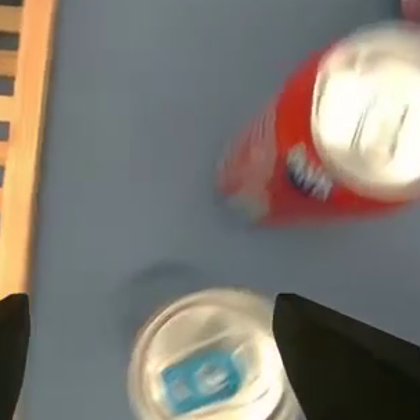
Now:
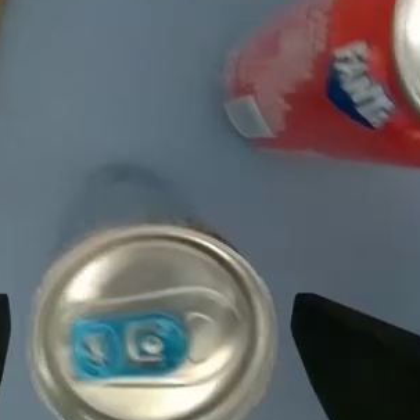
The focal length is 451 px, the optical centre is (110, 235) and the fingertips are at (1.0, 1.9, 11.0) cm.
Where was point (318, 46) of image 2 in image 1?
[274, 153]
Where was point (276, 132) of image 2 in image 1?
[268, 212]
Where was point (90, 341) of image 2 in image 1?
[175, 384]
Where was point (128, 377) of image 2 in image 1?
[207, 405]
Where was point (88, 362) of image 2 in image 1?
[178, 401]
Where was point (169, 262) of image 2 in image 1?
[211, 317]
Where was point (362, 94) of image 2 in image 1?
[310, 177]
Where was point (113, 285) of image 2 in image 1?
[180, 340]
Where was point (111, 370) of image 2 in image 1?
[195, 403]
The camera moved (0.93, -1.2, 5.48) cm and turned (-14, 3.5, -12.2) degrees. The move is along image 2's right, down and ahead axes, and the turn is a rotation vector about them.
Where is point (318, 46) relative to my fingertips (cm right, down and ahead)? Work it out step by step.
Match in image 1: (274, 153)
Lens distortion: small
Corrected for the turn = (274, 153) rotated by (14, -3.5, 12.2) degrees = (280, 72)
Disparity in x = 280 - 318 = -38 px
Pixels from centre = 280 - 110 = 170 px
Depth = (focal length · move right - pixels from centre · move ahead) / disparity = (451 · 0.93 - 170 · 5.48) / (-38) = (419.43 - 931.6) / (-38) = -512.17 / (-38) = 13.5 cm
Right of the camera = (x - centre x) · depth / focal length = (318 - 110) · 13.5 / 451 = 6.2 cm
Down from the camera = (y - centre y) · depth / focal length = (46 - 235) · 13.5 / 451 = -5.7 cm
From the fingertips = (right, down, depth) - fingertips = (6.2, -5.7, 13.5) - (1.0, 1.9, 11.0) = (5.2, -7.6, 2.5) cm
If I closed now, would that point be between the fingertips? no
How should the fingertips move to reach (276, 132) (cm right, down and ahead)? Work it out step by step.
Match in image 1: (268, 212)
Lens distortion: small
Corrected for the turn = (268, 212) rotated by (14, -3.5, 12.2) degrees = (256, 133)
Disparity in x = 256 - 276 = -20 px
Pixels from centre = 256 - 110 = 146 px
Depth = (focal length · move right - pixels from centre · move ahead) / disparity = (451 · 0.93 - 146 · 5.48) / (-20) = (419.43 - 800.08) / (-20) = -380.65 / (-20) = 19.0 cm
Right of the camera = (x - centre x) · depth / focal length = (276 - 110) · 19.0 / 451 = 7.0 cm
Down from the camera = (y - centre y) · depth / focal length = (132 - 235) · 19.0 / 451 = -4.3 cm
From the fingertips = (right, down, depth) - fingertips = (7.0, -4.3, 19.0) - (1.0, 1.9, 11.0) = (6.0, -6.2, 8.0) cm
If I closed now, would that point be between the fingertips? no
